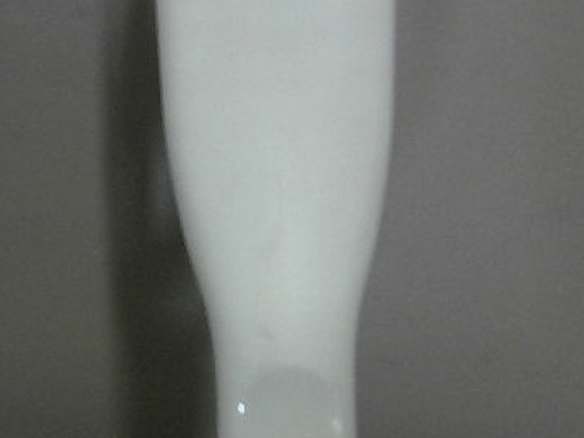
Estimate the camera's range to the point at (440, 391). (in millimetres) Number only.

330

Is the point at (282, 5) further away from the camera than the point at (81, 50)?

no

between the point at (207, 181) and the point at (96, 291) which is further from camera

point at (96, 291)

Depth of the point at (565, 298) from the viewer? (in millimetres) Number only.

327

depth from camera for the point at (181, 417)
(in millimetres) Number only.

316

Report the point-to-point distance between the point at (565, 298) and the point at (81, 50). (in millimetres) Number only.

221

